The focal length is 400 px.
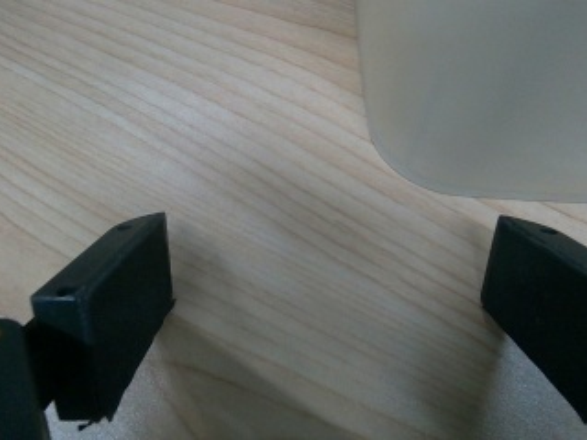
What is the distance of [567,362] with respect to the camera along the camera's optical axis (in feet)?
0.22

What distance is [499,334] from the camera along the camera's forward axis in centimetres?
9.8

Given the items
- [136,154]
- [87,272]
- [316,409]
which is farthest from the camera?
[136,154]

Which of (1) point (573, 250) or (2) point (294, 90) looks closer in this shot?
(1) point (573, 250)

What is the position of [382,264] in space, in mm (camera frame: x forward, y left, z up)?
(106, -24, -12)

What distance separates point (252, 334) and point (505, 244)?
0.199 ft

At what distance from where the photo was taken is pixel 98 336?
0.200 ft

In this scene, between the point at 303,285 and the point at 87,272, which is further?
the point at 303,285

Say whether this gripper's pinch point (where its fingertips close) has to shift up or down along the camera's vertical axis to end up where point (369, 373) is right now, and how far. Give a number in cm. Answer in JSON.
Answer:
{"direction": "down", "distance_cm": 3.0}

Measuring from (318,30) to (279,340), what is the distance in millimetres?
114

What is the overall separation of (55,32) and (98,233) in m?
0.09

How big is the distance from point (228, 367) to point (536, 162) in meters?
0.09

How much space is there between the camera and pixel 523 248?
0.255 ft

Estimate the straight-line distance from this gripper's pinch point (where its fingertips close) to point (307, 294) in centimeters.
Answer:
1.6

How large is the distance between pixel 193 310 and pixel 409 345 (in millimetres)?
54

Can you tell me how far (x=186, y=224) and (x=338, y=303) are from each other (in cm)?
4.7

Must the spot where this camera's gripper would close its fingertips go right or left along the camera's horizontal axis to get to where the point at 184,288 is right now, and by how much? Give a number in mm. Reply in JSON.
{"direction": "left", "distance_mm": 35}

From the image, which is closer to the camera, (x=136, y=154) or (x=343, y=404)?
(x=343, y=404)

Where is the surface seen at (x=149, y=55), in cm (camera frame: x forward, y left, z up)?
(14.3, 5.2, 5.9)

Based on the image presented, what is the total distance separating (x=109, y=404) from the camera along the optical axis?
65 millimetres

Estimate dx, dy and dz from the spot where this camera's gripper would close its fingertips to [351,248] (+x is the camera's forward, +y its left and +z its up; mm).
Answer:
(-4, -9, -1)

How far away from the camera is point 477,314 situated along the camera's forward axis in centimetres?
10.0

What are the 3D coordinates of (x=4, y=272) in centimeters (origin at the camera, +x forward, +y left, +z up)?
(10.4, 7.7, -1.4)

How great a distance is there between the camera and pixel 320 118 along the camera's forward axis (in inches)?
5.10

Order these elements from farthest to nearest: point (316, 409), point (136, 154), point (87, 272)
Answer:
point (136, 154) → point (316, 409) → point (87, 272)

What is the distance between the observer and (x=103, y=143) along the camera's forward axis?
124 mm

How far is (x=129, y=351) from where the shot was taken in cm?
7.1
